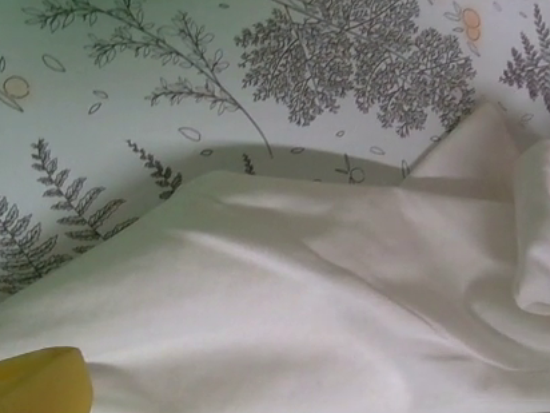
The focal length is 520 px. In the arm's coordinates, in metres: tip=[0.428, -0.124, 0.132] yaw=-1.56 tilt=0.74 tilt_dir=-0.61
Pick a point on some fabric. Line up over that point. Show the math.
Fabric: pixel (277, 310)
Going straight down, the gripper lands at: (221, 312)
Error right in the picture ≈ 0.019 m
Error up in the picture ≈ 0.000 m
Picture right, in the arm's axes = (cos(yaw), sin(yaw)) = (cos(-1.56), sin(-1.56)) = (0.011, -1.000)
Picture up, in the arm's axes = (-sin(yaw), cos(yaw)) = (1.000, 0.011)
Move = error right × picture right + error up × picture up = 0.019 × (0.011, -1.000) + 0.000 × (1.000, 0.011) = (0.000, -0.019) m
Goal = tip + move = (0.428, -0.124) + (0.000, -0.019) = (0.428, -0.143) m
Distance to move = √(0.000² + (-0.019)²) = 0.019 m
Lined up before the move (within 0.02 m)? 0.019 < 0.02, so yes
